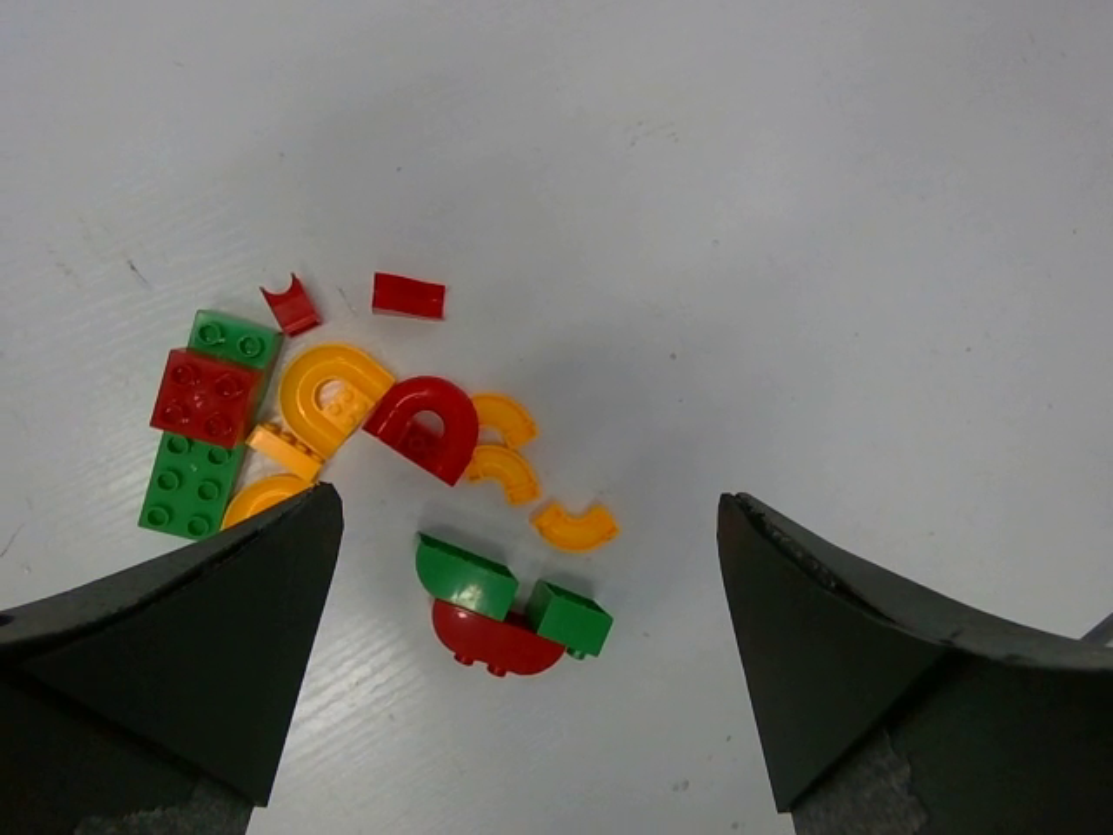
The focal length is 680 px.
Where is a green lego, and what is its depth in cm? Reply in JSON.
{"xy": [454, 574], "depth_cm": 29.1}
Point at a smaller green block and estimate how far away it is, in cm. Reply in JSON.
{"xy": [562, 616], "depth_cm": 30.4}
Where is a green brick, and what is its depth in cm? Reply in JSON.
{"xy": [195, 474], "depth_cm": 28.2}
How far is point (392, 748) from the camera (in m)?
0.317
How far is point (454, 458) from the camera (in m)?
0.305
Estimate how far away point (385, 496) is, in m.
0.314
